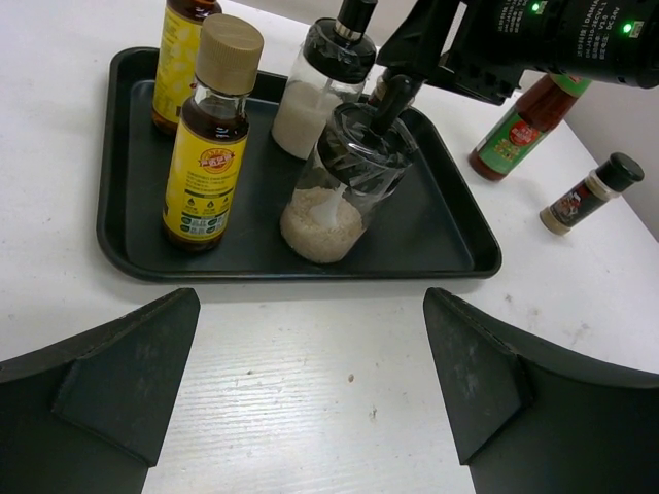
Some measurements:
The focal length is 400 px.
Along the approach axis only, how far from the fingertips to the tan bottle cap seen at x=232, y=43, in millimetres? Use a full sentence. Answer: Moving straight along its axis, the tool tip reaches the level of the tan bottle cap seen at x=232, y=43 after 101 millimetres.
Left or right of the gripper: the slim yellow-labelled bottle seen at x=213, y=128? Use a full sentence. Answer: Measured against the claw, the slim yellow-labelled bottle seen at x=213, y=128 lies left.
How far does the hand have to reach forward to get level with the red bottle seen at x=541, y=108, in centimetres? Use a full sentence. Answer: The remaining forward travel before the fingers are even with the red bottle seen at x=541, y=108 is 30.8 centimetres.
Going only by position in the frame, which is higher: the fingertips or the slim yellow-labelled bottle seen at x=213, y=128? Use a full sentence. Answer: The slim yellow-labelled bottle seen at x=213, y=128 is higher in the frame.
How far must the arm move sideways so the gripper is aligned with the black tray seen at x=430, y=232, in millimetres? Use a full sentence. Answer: Laterally, the black tray seen at x=430, y=232 lies away from the gripper tips by 113 millimetres to the right.
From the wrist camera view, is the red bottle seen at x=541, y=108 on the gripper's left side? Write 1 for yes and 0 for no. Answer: 0
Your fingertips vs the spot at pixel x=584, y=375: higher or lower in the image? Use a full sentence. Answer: The fingertips are higher in the image.
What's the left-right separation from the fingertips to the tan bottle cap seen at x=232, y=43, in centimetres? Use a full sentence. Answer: Relative to the jaws, the side-to-side position of the tan bottle cap seen at x=232, y=43 is 3.5 centimetres to the left.
